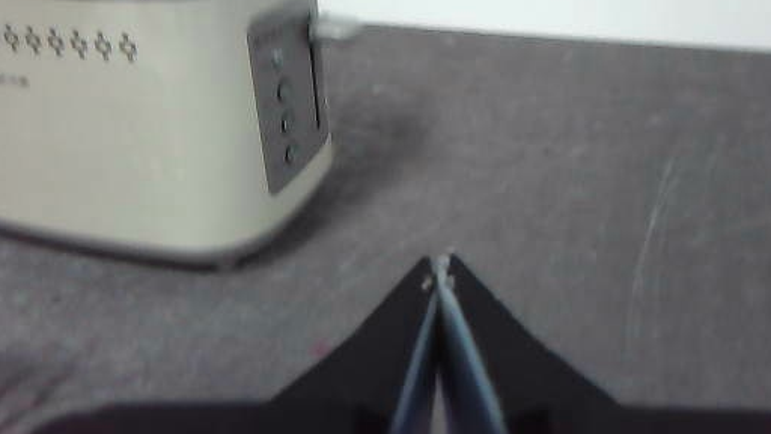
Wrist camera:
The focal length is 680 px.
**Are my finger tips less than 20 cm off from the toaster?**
no

